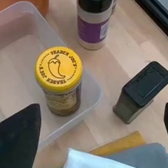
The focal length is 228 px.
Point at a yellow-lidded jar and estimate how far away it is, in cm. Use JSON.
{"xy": [59, 80], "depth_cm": 22.6}
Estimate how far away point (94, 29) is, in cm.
31.9
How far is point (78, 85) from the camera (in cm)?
24.1
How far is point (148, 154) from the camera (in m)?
0.282
